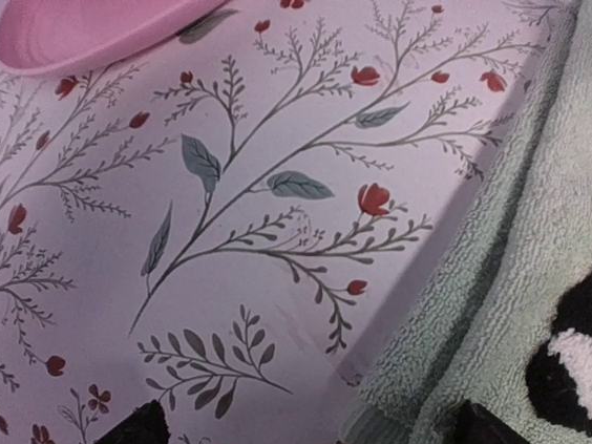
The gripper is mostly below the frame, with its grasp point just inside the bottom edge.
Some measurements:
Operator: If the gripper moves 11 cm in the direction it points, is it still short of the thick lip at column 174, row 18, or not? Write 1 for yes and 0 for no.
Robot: 0
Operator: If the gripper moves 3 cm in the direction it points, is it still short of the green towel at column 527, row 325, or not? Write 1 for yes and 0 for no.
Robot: 0
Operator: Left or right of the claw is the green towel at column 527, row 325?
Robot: Measured against the claw, the green towel at column 527, row 325 lies right.
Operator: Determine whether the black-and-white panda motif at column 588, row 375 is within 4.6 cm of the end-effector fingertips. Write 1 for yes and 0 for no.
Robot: 0
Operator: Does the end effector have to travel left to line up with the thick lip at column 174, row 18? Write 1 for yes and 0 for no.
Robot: 1
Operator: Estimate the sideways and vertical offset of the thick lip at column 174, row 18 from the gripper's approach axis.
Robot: To line the gripper up with the thick lip at column 174, row 18 in its own frame, it should move 5.7 cm left and 12.1 cm up.
